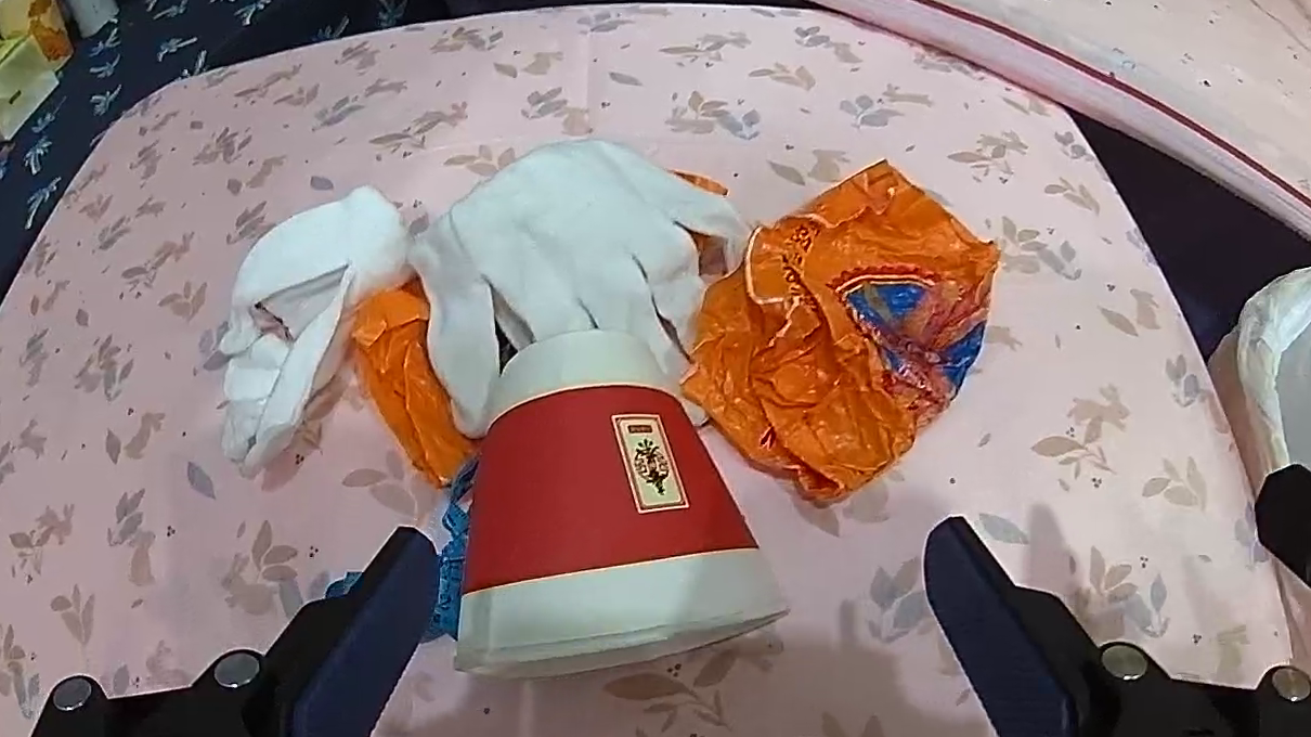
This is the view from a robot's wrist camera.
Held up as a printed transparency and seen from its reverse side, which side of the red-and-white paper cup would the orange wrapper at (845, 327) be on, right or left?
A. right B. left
B. left
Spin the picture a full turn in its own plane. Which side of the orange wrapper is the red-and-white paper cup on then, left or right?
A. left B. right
A. left
